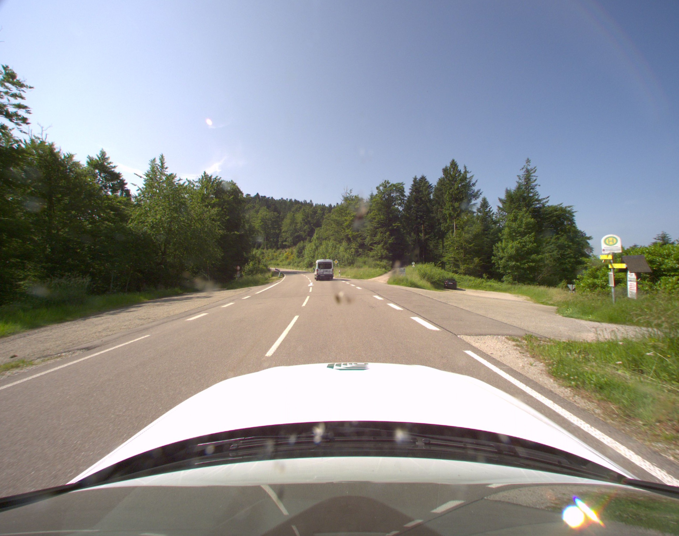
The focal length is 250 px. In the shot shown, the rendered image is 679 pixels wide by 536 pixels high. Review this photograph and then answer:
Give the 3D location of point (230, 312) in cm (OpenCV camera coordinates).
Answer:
(-422, 170, 939)

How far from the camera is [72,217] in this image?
23127 mm

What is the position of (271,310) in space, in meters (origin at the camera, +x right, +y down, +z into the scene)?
(-2.72, 1.63, 9.47)

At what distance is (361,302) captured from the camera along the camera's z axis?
11028 mm

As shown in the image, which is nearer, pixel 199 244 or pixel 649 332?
pixel 649 332

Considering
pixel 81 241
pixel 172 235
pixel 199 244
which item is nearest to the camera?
pixel 81 241

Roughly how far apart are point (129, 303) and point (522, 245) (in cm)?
5026

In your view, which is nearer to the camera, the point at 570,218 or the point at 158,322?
the point at 158,322

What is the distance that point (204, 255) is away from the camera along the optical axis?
107 ft

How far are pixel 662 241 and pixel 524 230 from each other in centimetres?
3384

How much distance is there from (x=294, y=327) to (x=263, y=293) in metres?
10.9

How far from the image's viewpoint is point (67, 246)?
22495 mm

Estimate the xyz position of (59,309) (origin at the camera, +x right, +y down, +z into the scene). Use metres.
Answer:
(-14.47, 2.16, 12.91)

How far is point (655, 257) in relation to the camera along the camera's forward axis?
11.9m

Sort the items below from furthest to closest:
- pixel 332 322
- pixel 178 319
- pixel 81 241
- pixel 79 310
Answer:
pixel 81 241, pixel 79 310, pixel 178 319, pixel 332 322

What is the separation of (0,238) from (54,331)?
57.3 ft

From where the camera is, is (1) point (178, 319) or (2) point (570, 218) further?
(2) point (570, 218)

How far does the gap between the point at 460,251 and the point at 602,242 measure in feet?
141

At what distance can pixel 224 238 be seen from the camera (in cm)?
5261

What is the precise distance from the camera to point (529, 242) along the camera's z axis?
137 feet

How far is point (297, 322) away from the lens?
23.8 feet

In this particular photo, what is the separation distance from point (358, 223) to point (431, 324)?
66.1 metres

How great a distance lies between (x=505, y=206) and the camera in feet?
200
